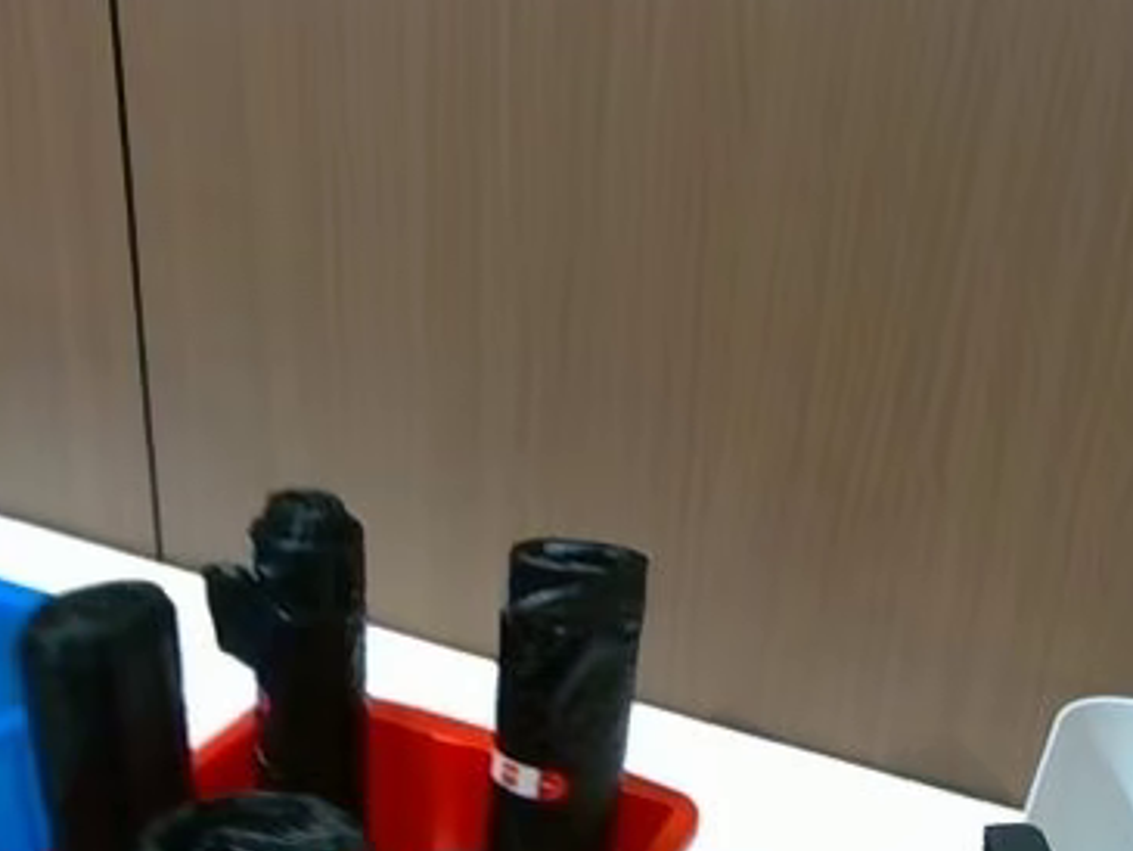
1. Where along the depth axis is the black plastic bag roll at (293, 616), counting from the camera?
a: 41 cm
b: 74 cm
a
